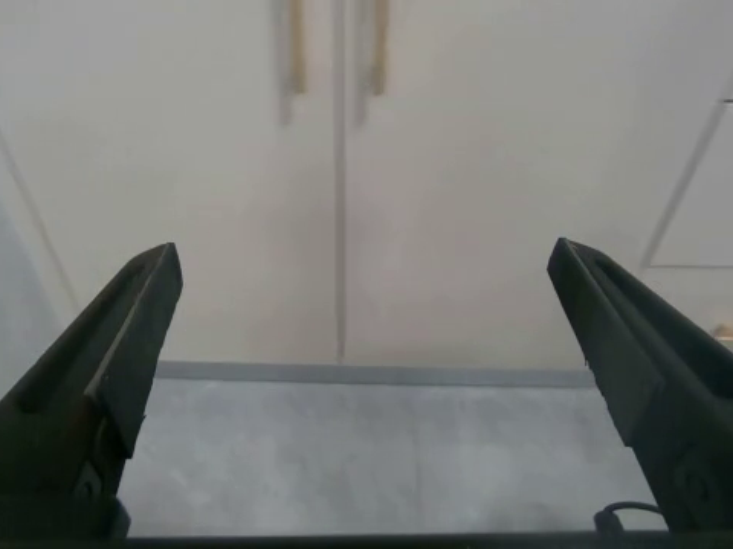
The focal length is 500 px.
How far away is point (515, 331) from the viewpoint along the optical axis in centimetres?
82.7

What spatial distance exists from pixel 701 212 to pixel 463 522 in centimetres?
54.6

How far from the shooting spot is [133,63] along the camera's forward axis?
52.6 centimetres

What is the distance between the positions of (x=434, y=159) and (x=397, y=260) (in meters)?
0.16

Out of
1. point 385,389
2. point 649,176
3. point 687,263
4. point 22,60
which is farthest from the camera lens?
point 385,389

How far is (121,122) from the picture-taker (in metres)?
0.57

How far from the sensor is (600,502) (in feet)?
2.56

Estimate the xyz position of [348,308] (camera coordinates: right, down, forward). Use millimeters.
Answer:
(-30, 54, 776)

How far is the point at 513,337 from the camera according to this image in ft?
2.75

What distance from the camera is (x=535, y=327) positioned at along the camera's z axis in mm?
823

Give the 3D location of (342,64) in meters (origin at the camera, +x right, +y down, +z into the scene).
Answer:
(-0.027, -0.226, 0.536)

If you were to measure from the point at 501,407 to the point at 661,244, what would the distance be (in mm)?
380

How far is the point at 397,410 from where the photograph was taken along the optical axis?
897mm

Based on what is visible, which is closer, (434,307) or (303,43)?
(303,43)

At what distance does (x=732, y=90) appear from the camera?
1.894ft

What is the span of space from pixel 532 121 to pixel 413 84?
5.82 inches

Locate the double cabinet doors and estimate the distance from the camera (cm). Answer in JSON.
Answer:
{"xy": [457, 182], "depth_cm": 63.9}

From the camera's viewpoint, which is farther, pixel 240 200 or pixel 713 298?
pixel 713 298
